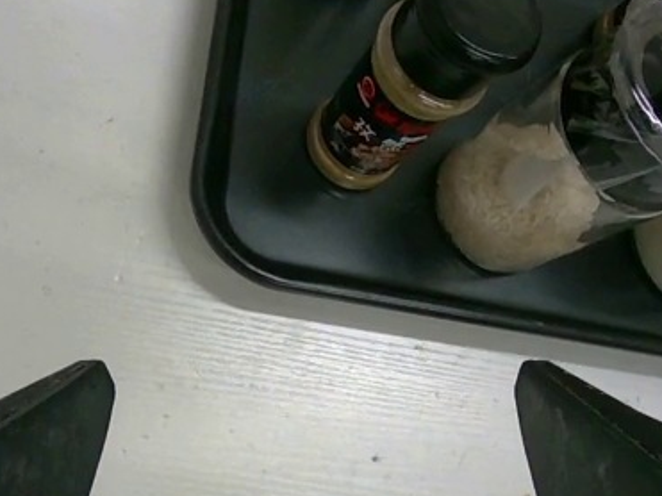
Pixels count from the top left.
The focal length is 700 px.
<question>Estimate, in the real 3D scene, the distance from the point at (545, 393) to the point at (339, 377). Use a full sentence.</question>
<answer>The distance separating the point at (545, 393) and the point at (339, 377) is roughly 14.6 cm.</answer>
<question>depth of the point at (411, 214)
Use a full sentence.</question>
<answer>In this image, the depth of the point at (411, 214) is roughly 30.1 cm.</answer>
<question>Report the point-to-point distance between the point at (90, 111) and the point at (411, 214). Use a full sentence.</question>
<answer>The distance separating the point at (90, 111) and the point at (411, 214) is roughly 13.5 cm.</answer>
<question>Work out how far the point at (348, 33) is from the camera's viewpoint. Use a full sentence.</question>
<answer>The distance between the lens and the point at (348, 33) is 31.5 cm.</answer>
